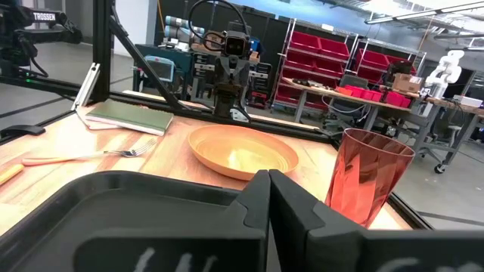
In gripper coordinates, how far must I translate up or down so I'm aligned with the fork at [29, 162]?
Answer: Go 111 mm down.
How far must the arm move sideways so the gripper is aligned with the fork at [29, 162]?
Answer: It's 338 mm left.
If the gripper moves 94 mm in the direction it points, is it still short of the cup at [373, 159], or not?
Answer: Yep.
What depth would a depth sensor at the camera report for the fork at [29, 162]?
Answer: Roughly 369 mm.
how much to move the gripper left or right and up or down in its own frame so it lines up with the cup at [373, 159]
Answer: Go 146 mm right and 73 mm down.
